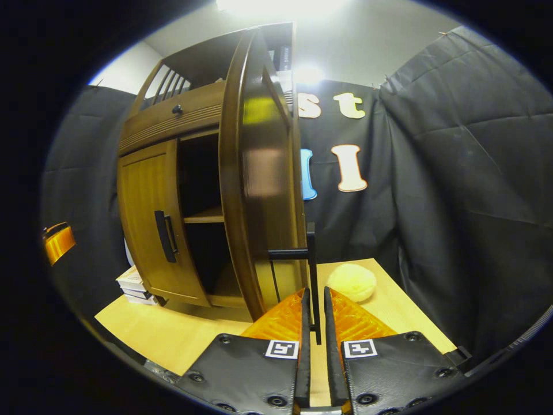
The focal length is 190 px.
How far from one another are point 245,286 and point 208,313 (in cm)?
56.5

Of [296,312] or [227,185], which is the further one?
[227,185]

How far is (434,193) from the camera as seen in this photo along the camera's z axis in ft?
2.085

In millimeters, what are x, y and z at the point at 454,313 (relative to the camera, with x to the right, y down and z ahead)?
(744, 544, 390)

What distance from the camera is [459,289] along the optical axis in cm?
41.4

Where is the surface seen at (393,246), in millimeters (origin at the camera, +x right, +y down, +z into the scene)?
(720, 285, 971)

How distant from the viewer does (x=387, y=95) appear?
2.980 ft

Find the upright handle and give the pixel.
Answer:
(311, 271)

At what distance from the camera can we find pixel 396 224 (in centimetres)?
93.6

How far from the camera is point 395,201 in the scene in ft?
3.061

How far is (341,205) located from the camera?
1.085m

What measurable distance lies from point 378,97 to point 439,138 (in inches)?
34.18

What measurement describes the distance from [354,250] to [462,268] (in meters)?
0.728

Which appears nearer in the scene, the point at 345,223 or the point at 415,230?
the point at 415,230

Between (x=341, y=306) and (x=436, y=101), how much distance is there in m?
0.951

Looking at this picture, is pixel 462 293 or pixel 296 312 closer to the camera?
pixel 296 312

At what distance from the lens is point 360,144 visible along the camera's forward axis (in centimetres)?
106.2

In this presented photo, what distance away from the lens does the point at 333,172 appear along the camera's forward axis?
1074 mm
